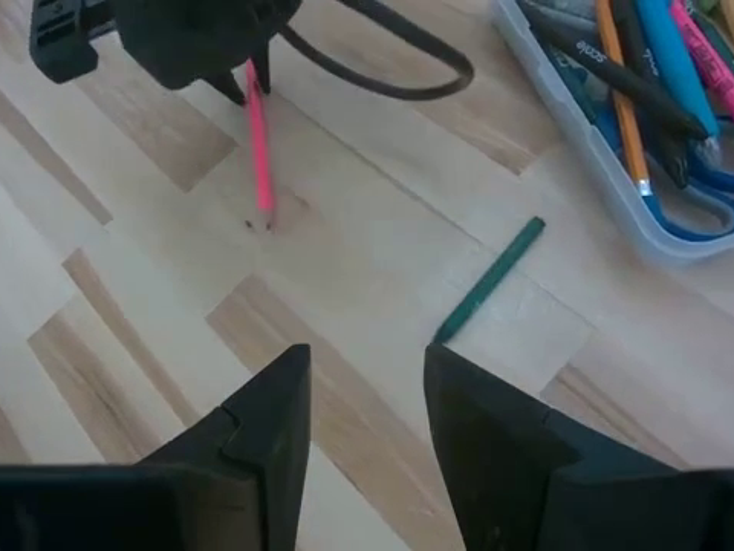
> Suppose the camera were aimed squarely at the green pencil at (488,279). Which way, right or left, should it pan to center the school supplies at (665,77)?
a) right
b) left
a)
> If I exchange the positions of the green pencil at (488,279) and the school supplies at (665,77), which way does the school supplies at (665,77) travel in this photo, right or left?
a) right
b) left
b)
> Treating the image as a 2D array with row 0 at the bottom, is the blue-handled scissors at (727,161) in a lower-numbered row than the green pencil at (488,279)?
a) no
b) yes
a)
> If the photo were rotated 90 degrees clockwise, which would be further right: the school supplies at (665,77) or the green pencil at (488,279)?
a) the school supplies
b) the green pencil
a)
